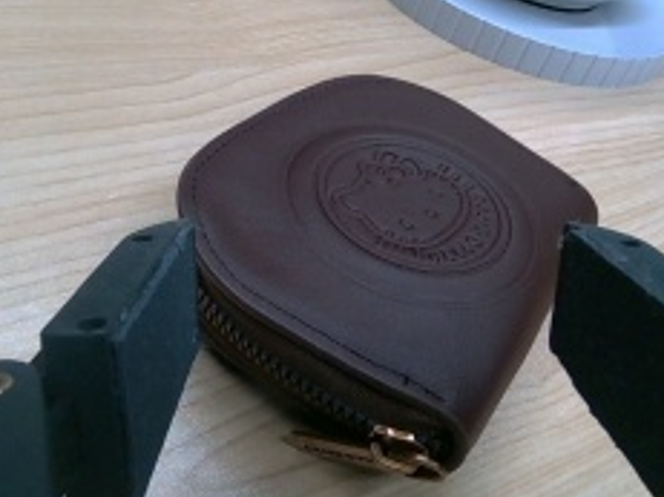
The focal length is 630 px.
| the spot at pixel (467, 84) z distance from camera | 9.9 inches |
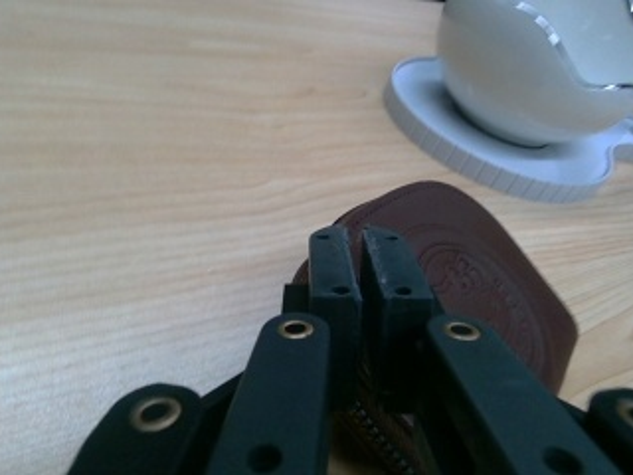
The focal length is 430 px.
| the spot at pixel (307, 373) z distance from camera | 2.4 inches |
